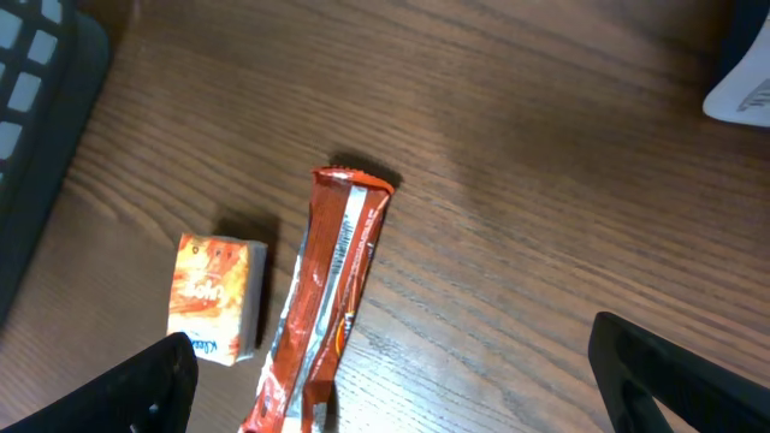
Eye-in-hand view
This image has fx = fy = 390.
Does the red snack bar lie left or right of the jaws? left
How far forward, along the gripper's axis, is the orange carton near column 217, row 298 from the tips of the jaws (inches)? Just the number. 4.6
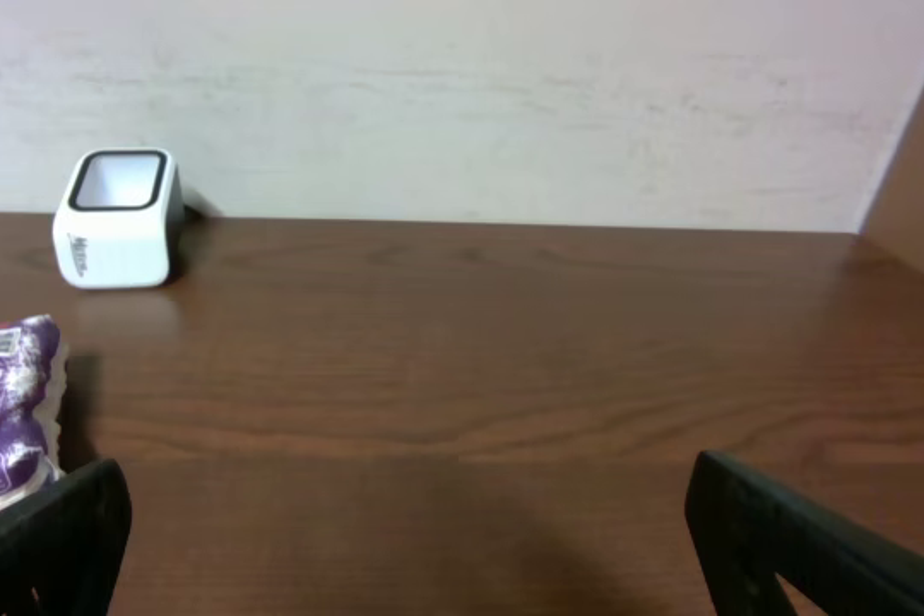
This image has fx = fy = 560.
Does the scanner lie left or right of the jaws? left
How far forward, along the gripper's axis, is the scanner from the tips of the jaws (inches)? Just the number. 14.2
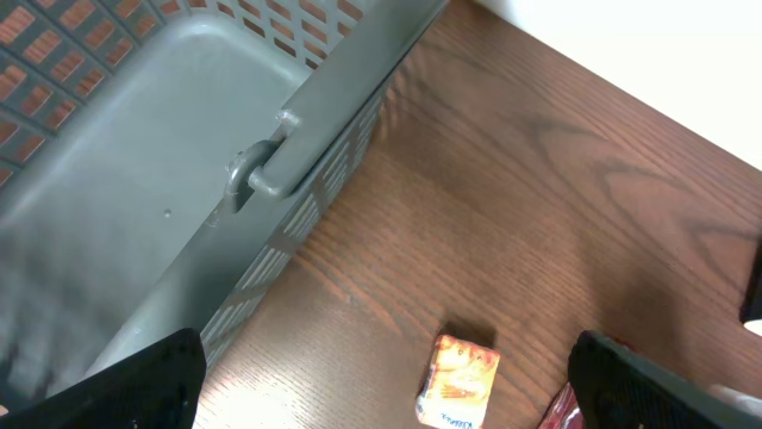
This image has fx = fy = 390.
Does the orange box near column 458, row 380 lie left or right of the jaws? right
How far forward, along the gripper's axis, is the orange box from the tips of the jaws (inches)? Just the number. 6.3
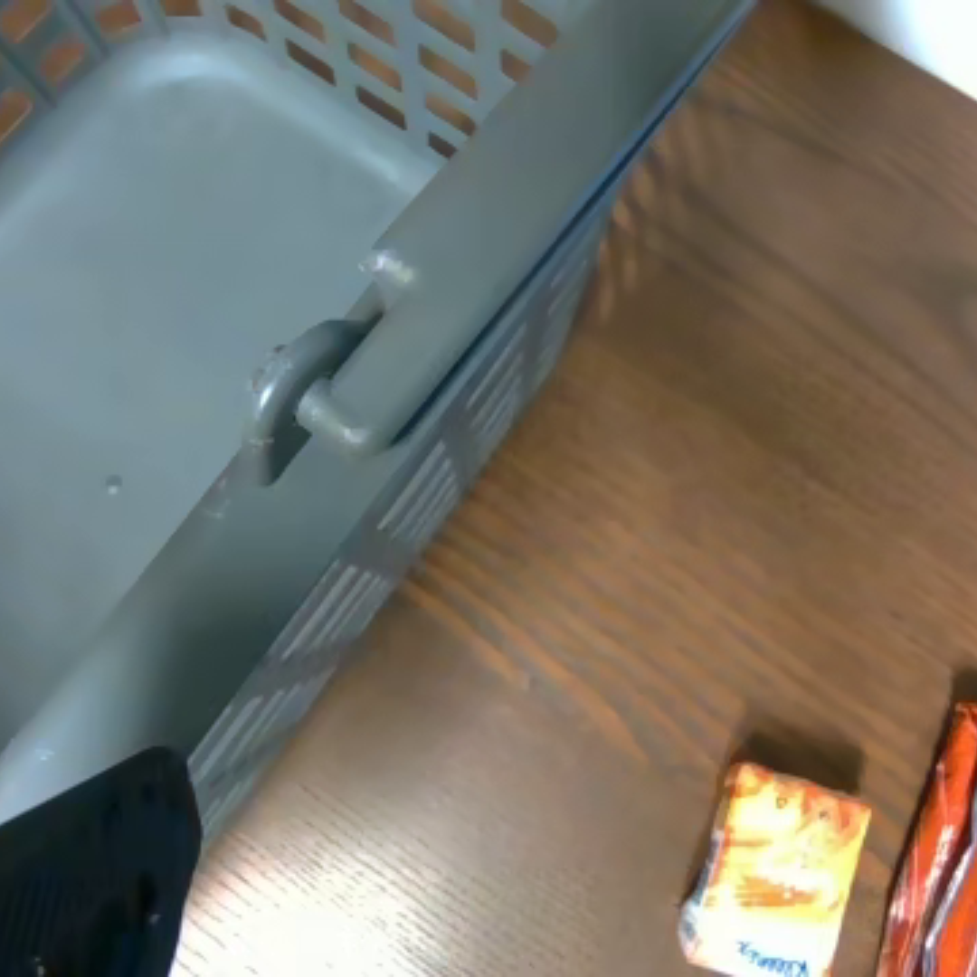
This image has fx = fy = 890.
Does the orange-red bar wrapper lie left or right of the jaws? right
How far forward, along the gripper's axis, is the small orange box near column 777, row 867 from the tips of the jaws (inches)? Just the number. 6.3
